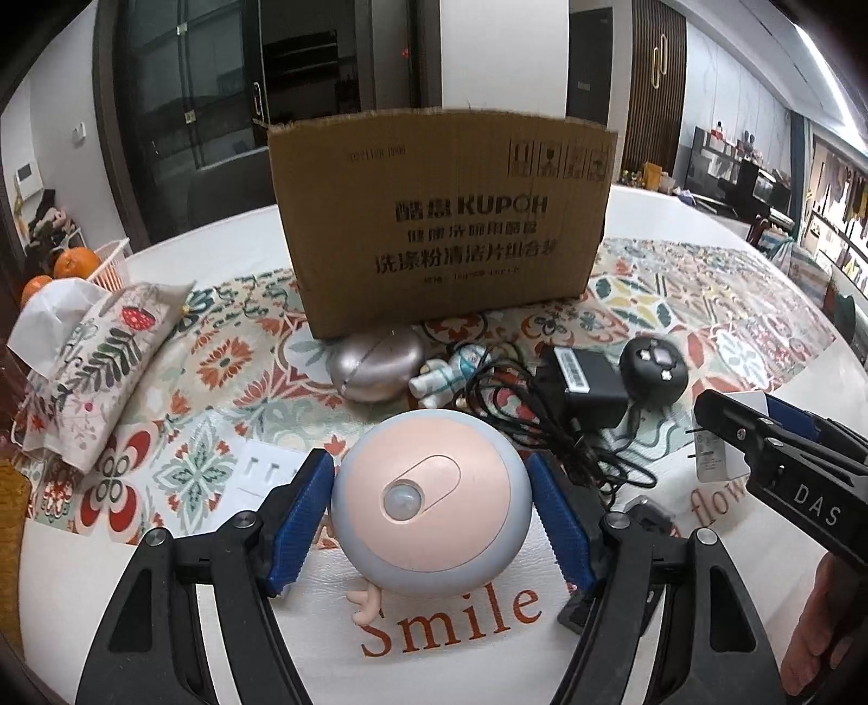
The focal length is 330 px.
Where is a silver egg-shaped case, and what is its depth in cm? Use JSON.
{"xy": [377, 365], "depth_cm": 18.6}
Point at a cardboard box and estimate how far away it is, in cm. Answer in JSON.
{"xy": [445, 223], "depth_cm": 19.1}
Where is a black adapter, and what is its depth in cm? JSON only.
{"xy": [589, 383], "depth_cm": 16.5}
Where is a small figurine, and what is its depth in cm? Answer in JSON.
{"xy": [453, 369], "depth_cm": 18.6}
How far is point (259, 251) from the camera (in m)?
0.37
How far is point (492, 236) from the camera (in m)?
0.20
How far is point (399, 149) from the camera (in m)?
0.15
